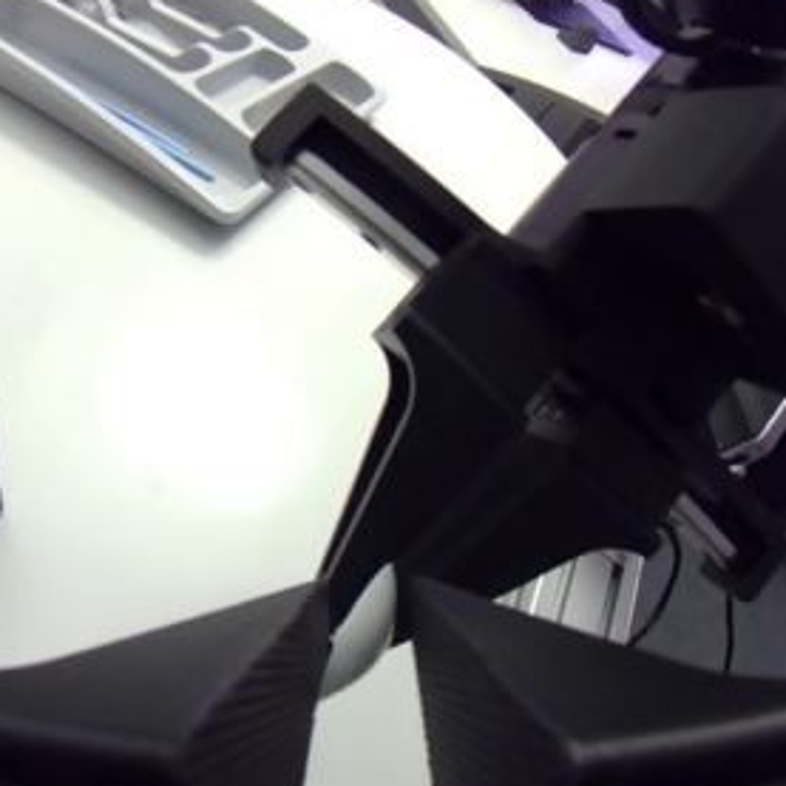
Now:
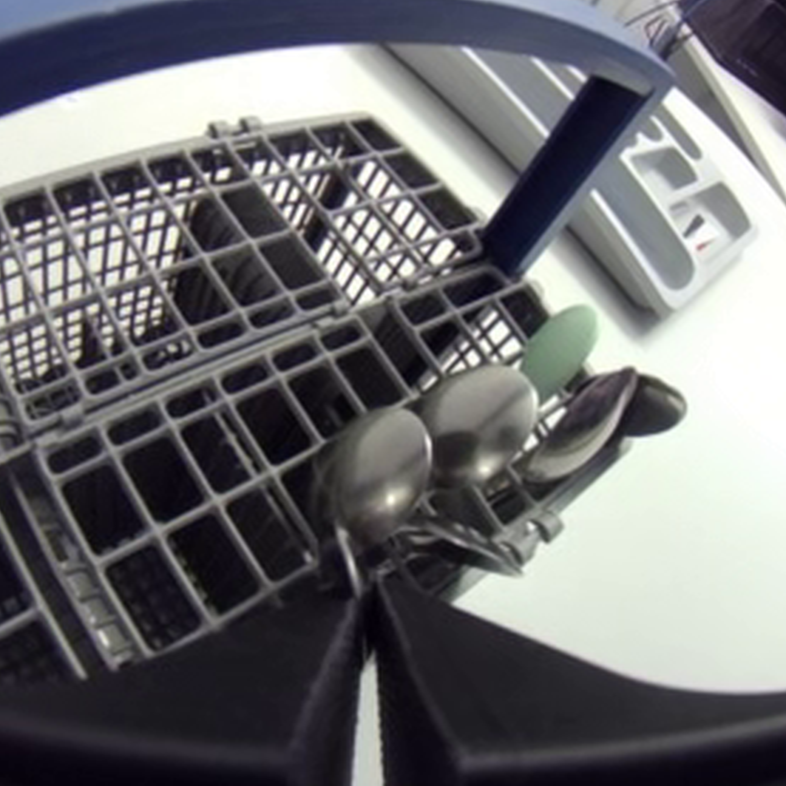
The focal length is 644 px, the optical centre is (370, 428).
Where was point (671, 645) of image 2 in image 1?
[269, 535]
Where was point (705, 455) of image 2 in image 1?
[301, 340]
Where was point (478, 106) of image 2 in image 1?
[35, 94]
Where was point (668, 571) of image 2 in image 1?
[255, 466]
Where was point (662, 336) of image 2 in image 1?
[237, 244]
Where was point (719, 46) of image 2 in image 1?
out of view
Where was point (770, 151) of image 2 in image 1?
[448, 8]
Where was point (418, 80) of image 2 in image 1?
out of view
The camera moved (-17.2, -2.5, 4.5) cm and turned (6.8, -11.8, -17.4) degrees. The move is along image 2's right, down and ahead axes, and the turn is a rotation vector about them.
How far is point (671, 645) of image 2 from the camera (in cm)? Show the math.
Same point in image 1: (269, 535)
Lens distortion: too large to triangulate
Estimated depth ≈ 31.4 cm
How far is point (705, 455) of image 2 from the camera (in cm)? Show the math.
Same point in image 1: (301, 340)
Lens distortion: too large to triangulate
Estimated depth ≈ 39.5 cm
